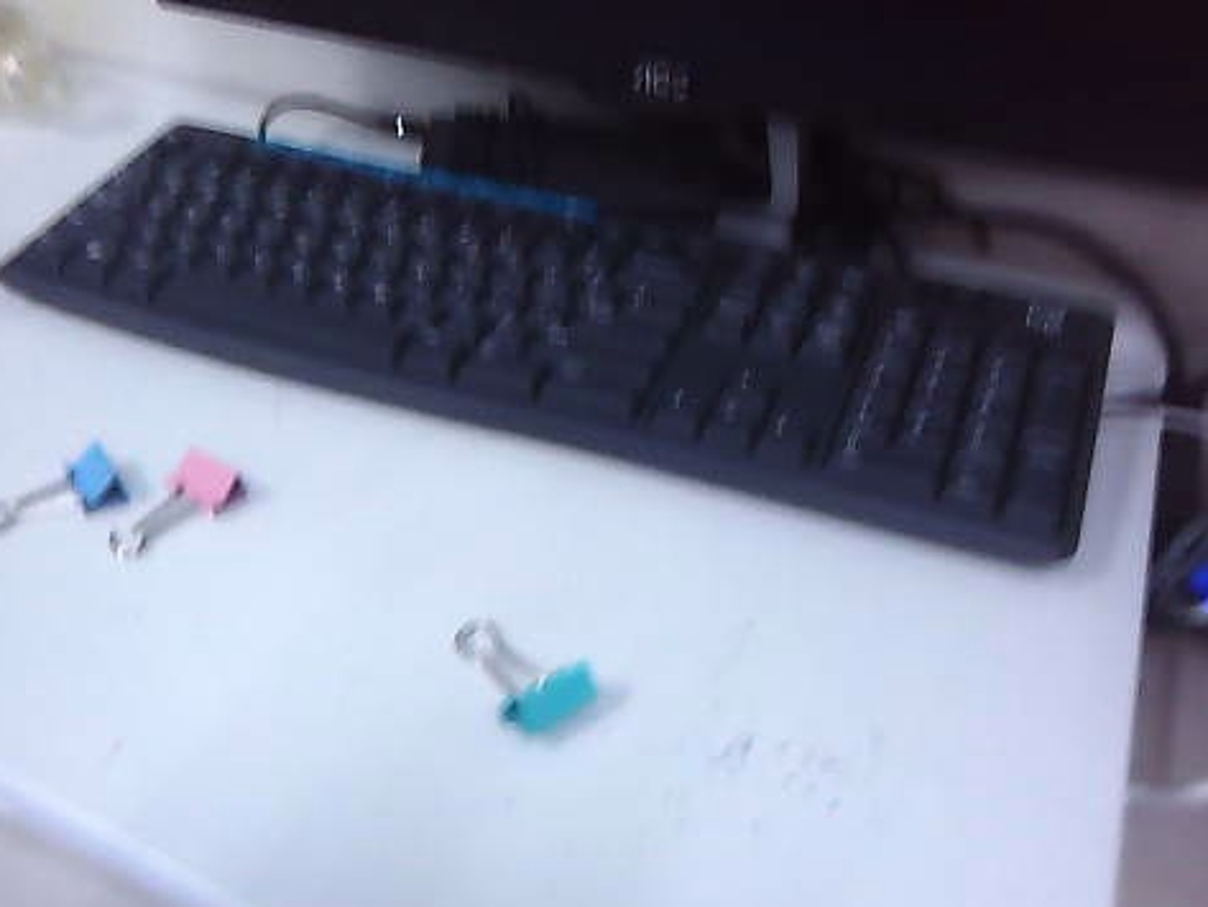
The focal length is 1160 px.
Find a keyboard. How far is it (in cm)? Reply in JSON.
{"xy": [828, 384], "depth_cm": 42.6}
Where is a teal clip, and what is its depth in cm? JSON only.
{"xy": [540, 698], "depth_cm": 32.6}
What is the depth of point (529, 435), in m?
0.433
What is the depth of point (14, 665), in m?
0.351
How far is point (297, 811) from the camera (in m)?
0.312
